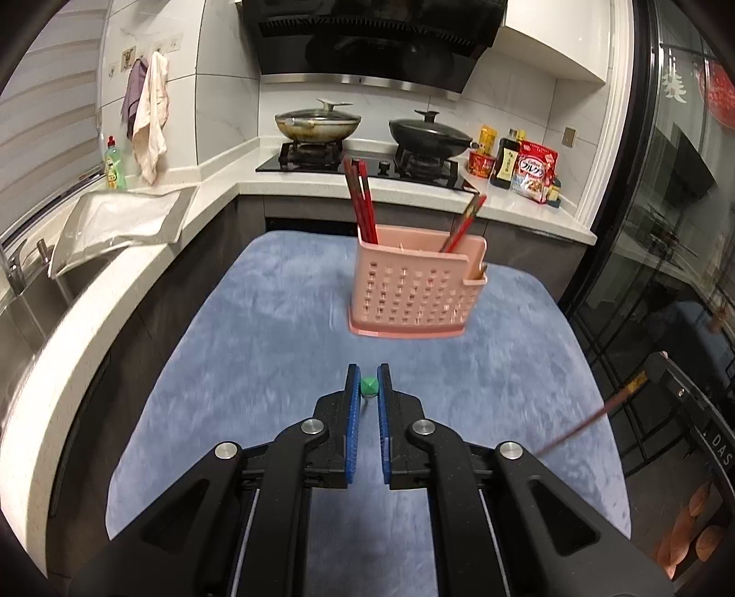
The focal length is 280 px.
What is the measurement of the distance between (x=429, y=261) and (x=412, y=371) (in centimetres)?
14.9

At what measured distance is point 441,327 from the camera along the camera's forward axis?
0.421 meters

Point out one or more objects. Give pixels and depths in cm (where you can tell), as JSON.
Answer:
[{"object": "dark glass door", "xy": [665, 256]}, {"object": "pink perforated utensil holder", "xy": [415, 294], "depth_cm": 37.0}, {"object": "white counter", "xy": [69, 348]}, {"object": "cereal bag", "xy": [535, 169], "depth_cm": 96.1}, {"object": "blue mat", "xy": [257, 348], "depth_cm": 36.6}, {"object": "green chopstick", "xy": [368, 385]}]

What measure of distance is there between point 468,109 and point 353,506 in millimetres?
1487

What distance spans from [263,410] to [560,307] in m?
1.311

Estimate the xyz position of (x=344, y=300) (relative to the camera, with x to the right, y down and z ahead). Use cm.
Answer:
(-4.1, 0.3, 46.8)

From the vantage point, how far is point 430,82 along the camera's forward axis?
938 mm

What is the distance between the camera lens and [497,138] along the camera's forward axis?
116.1 cm

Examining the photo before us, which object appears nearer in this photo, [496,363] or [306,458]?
[306,458]

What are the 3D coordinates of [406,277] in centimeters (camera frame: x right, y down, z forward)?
(4.7, -2.6, 35.2)

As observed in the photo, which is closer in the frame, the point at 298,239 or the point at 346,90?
the point at 298,239

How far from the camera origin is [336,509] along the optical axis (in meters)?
0.223

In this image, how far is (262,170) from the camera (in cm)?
82.0

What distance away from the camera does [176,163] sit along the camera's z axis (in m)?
0.672

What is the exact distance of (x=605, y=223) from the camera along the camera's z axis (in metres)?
0.832

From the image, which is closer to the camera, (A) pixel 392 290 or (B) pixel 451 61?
(A) pixel 392 290

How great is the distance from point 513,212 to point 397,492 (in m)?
0.872

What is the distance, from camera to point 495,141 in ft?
3.835
